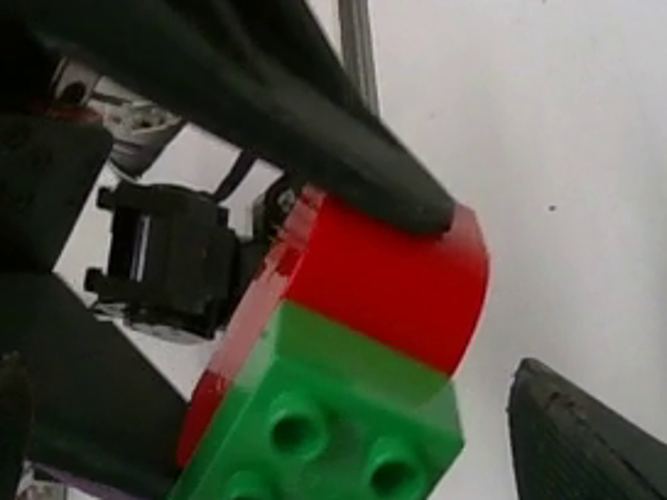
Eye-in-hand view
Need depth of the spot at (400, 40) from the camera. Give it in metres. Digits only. 0.610
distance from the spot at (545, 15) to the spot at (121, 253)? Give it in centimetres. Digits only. 25.8
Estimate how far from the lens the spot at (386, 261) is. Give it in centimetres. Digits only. 15.6
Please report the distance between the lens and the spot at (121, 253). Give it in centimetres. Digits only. 52.5
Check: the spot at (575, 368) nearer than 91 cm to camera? yes
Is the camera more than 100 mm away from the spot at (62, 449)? yes
